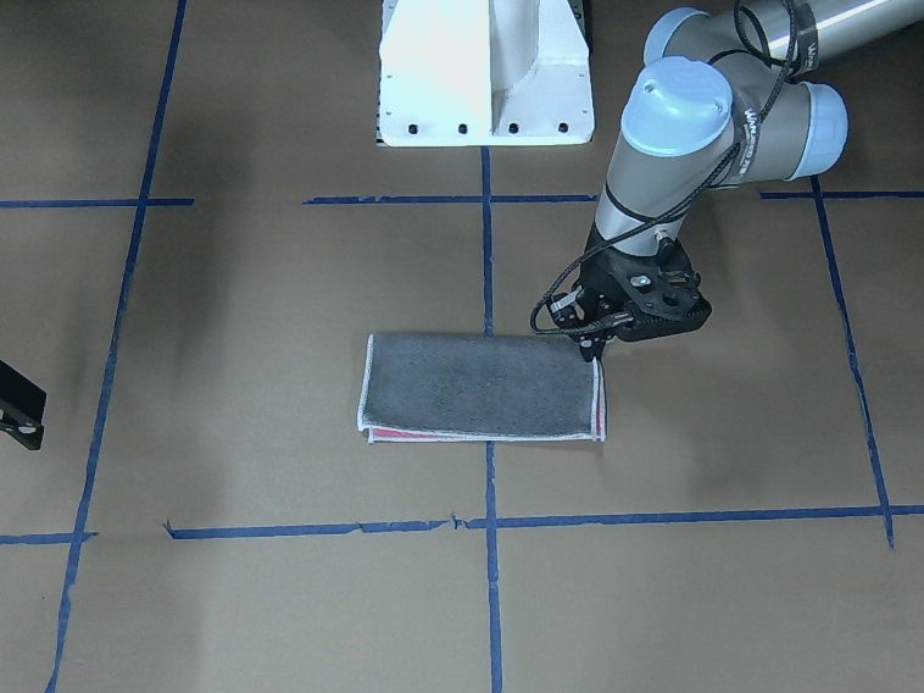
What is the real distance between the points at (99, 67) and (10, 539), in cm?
61.3
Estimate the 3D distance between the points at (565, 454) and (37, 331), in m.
0.579
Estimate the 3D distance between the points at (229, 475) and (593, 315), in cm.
39.7
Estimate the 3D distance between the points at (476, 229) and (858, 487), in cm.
50.9
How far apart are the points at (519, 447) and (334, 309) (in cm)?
26.1
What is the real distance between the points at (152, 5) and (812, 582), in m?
1.076
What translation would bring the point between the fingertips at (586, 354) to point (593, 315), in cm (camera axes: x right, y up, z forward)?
0.2, 3.2, -7.8
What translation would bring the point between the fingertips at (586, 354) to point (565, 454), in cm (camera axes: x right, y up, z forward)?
-2.4, -10.6, -3.7
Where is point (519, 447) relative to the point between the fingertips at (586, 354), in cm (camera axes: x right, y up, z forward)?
-7.1, -9.9, -3.6
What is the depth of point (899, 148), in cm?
105.8
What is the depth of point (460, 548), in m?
0.819
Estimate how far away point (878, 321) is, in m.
0.954
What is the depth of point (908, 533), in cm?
84.8
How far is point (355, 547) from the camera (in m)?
0.816
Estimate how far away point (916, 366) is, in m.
0.927
